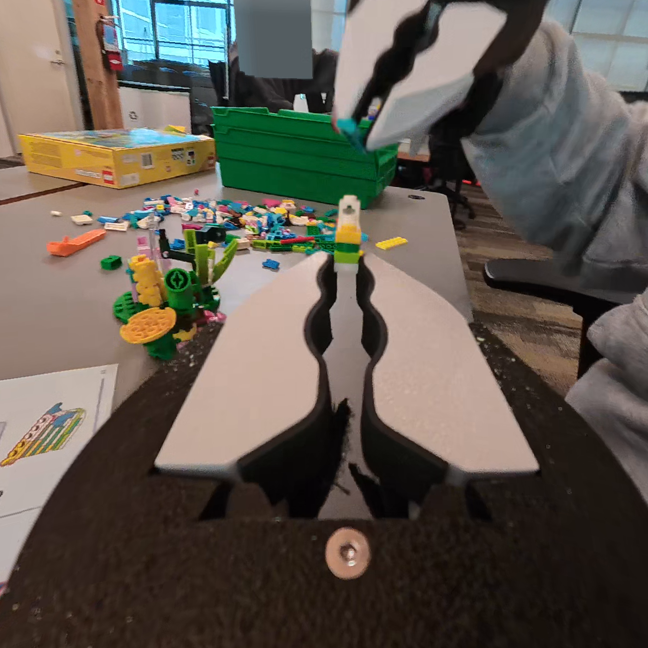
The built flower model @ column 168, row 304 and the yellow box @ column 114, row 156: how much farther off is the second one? approx. 0.312 metres
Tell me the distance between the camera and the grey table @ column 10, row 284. approx. 0.332 metres
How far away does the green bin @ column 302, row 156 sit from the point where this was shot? approx. 0.601 metres
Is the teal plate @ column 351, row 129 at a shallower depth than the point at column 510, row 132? yes
